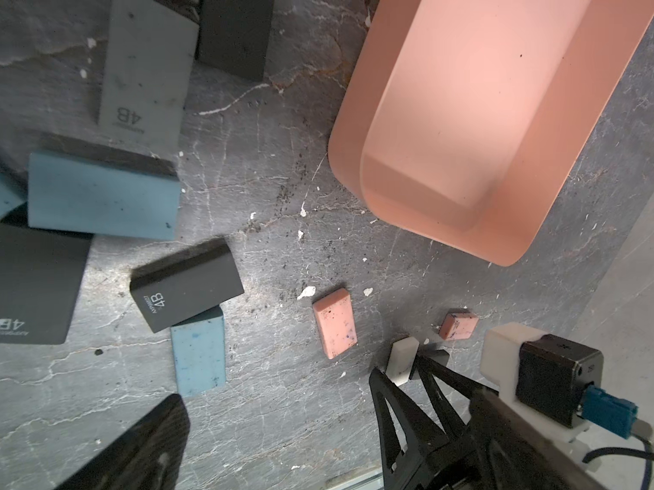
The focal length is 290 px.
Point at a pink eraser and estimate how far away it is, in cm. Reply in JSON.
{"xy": [332, 309], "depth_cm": 18.6}
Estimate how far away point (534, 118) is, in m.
0.23
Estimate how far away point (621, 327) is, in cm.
53.9
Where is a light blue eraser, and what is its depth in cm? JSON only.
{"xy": [197, 334], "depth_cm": 14.5}
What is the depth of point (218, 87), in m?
0.12
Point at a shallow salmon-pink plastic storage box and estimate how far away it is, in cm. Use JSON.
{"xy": [483, 85], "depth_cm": 18.9}
